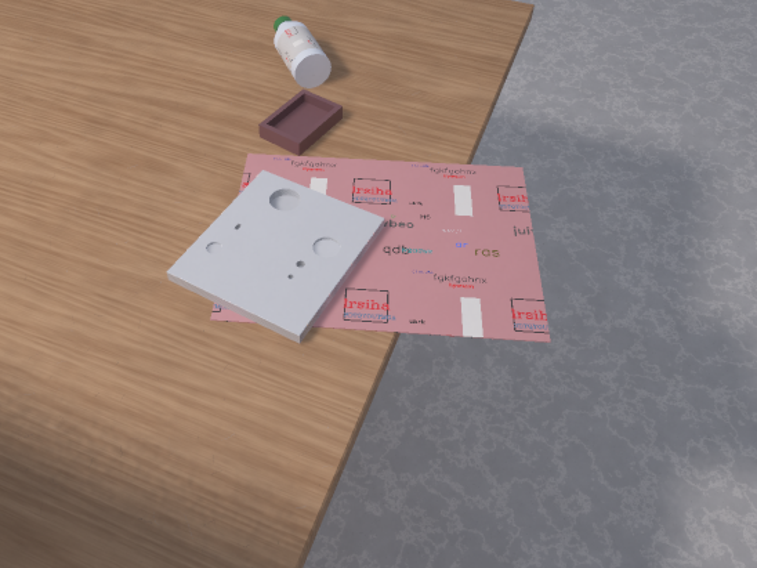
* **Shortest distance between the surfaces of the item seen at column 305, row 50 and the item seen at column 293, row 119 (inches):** 1.0 inches
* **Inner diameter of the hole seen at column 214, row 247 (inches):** 0.7 inches
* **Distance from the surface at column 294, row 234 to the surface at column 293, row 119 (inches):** 8.5 inches
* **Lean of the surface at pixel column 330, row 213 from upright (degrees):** 90°
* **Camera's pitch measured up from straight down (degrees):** 39°
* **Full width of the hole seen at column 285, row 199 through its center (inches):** 1.5 inches
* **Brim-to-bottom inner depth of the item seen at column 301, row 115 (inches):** 0.5 inches
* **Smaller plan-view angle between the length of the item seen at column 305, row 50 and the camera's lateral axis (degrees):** 66°
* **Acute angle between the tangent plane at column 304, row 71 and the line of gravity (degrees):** 1°
